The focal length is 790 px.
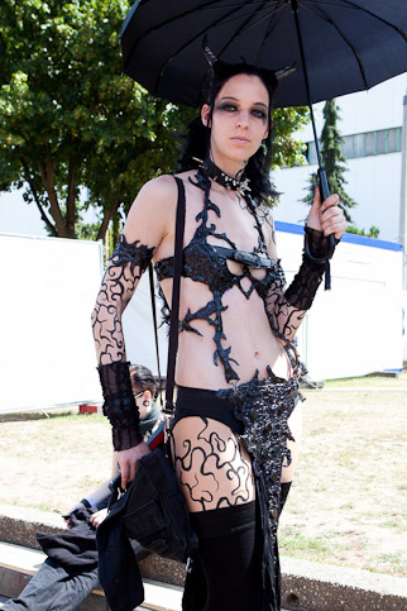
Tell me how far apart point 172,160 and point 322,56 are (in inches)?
591

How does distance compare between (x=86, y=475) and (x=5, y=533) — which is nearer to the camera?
(x=5, y=533)

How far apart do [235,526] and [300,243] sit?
473 inches

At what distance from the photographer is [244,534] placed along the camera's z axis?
7.09ft

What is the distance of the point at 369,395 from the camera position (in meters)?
12.8

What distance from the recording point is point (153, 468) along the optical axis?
7.17ft

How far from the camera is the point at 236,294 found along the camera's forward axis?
231 centimetres

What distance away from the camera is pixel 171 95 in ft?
9.38

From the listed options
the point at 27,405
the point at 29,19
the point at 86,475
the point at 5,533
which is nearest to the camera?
the point at 5,533

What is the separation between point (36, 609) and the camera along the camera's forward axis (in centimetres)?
359

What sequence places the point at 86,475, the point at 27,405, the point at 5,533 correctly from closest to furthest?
the point at 5,533 → the point at 86,475 → the point at 27,405

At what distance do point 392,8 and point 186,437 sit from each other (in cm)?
173

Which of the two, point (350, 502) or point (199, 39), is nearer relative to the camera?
point (199, 39)

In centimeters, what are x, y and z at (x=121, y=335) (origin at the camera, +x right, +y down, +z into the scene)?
(-24, 9, 234)

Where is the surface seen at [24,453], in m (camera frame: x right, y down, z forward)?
(-1.74, 1.44, 7.67)

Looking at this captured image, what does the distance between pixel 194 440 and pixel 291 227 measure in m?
11.5

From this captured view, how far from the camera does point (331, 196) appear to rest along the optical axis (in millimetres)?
2289

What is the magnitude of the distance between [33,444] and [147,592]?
469cm

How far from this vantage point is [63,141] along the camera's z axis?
59.7 ft

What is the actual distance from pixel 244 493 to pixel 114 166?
16723mm

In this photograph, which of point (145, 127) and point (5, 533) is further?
point (145, 127)

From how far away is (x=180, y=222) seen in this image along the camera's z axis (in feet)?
7.66

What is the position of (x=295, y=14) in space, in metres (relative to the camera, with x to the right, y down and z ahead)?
(0.28, -0.90, 2.53)
